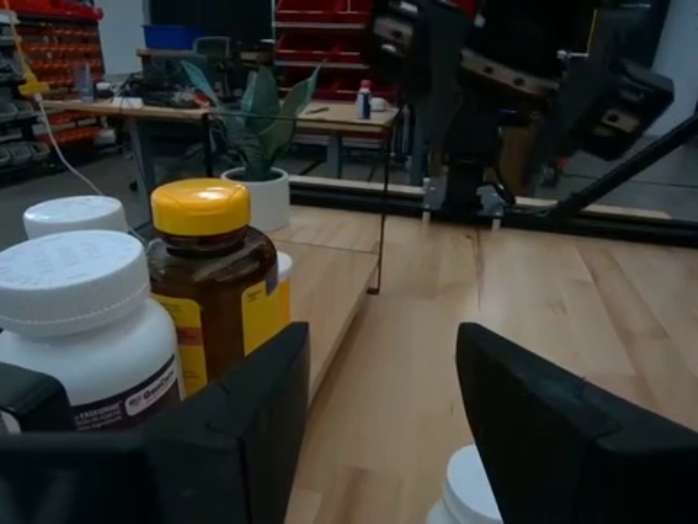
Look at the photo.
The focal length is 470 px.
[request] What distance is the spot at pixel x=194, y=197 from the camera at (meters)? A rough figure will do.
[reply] 0.22 m.
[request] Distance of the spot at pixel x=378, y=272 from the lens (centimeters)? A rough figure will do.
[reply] 57 cm.
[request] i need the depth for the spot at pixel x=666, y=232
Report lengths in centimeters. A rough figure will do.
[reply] 70 cm.
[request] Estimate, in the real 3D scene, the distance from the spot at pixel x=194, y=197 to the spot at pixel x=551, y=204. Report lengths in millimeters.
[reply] 684 mm.
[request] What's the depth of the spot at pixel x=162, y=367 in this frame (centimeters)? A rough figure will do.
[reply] 18 cm.
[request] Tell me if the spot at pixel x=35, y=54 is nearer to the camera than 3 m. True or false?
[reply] False.
